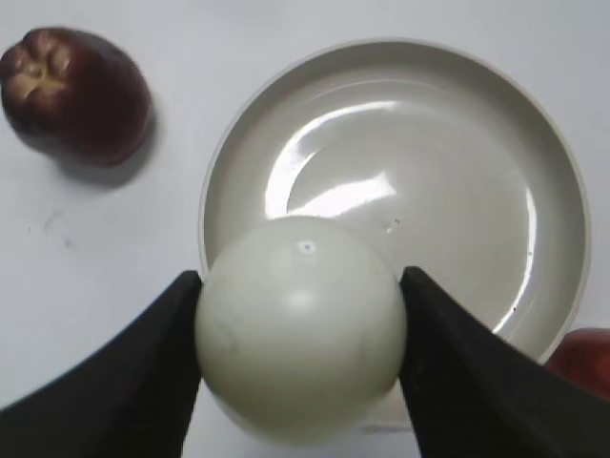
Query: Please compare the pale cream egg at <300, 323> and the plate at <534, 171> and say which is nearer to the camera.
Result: the pale cream egg
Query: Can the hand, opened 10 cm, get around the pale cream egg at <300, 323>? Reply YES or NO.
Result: YES
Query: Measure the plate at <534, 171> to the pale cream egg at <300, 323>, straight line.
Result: about 214 mm
